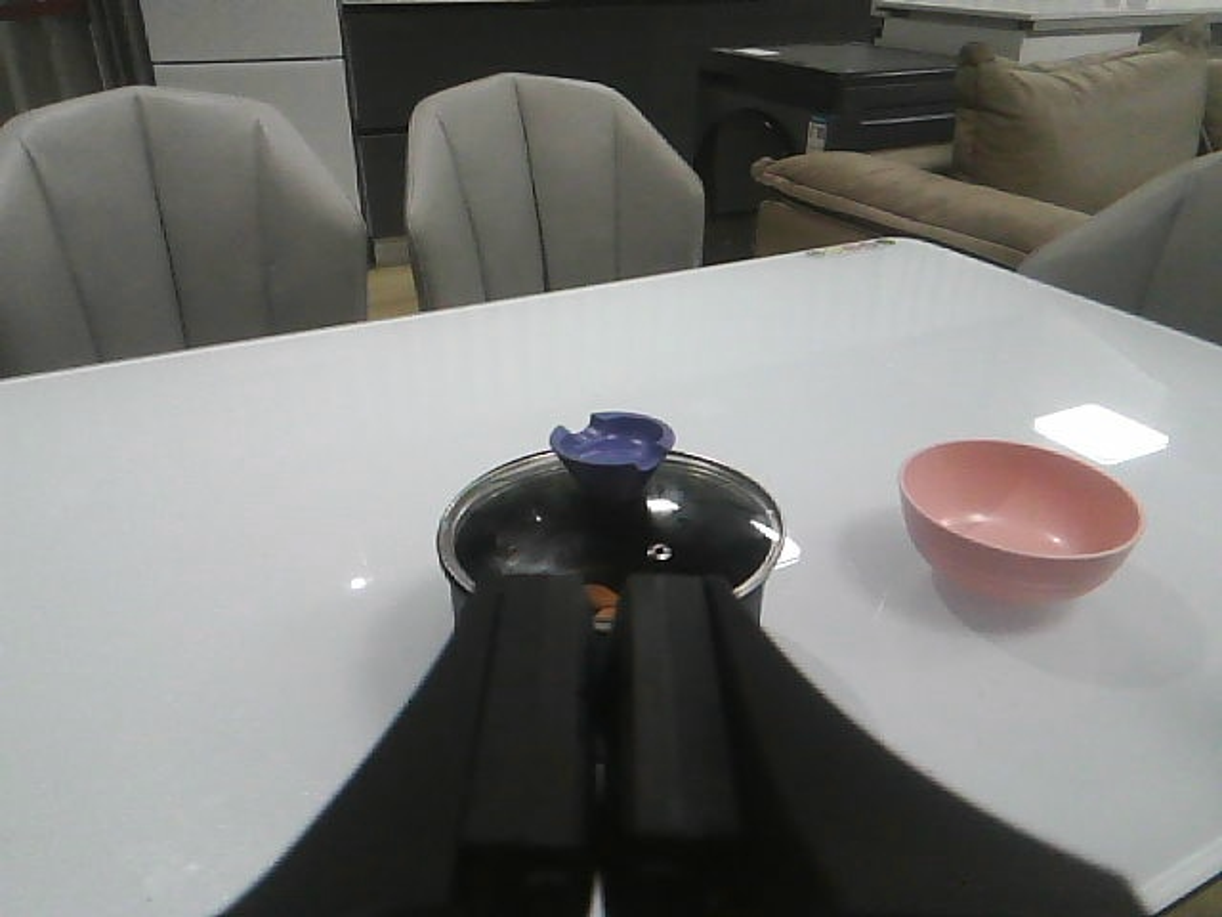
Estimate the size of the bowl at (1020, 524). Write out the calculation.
True size: about 12.8 cm
Edges: (905, 521), (1142, 521)
Size in the image = 1142 - 905 = 237 px
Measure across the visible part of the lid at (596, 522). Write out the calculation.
True size: about 17.0 cm
Edges: (442, 519), (782, 526)
Size in the image = sqrt((782 - 442)^2 + (526 - 519)^2) = 340 px
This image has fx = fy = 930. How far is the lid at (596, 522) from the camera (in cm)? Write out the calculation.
Depth = focal length * true size / size in the image = 930 * 17.0 / 340 = 46.5 cm
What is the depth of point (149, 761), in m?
0.449
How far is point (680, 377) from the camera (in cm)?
83.8
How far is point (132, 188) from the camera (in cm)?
124.0
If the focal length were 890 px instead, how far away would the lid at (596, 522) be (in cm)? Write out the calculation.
Depth = focal length * true size / size in the image = 890 * 17.0 / 340 = 44.5 cm
